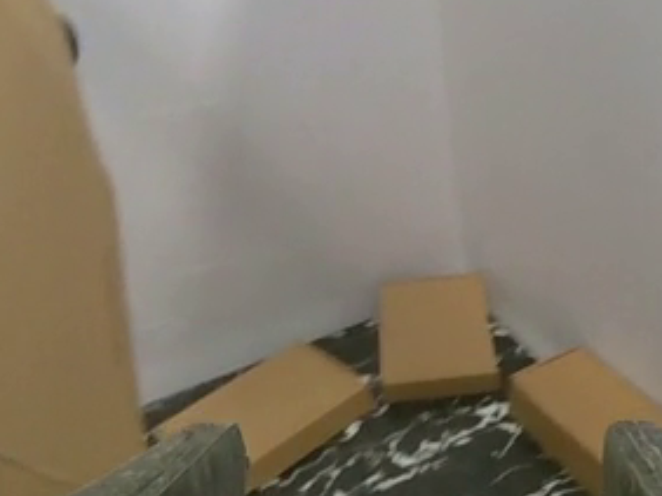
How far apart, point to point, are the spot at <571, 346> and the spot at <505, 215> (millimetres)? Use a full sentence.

The Euclidean distance from the spot at <571, 346> to the spot at <505, 215> measures 177mm.

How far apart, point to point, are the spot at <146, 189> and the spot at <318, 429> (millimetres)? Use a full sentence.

The Euclidean distance from the spot at <146, 189> to the spot at <318, 429> measures 319mm.

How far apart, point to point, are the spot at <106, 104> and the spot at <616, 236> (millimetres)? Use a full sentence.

The Euclidean distance from the spot at <106, 104> to the spot at <616, 236> measures 532mm.

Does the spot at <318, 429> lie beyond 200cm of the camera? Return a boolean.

false

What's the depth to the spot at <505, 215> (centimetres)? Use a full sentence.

The spot at <505, 215> lies at roughly 109cm from the camera.

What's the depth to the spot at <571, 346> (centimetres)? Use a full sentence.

Measured from the camera, the spot at <571, 346> is 104cm away.

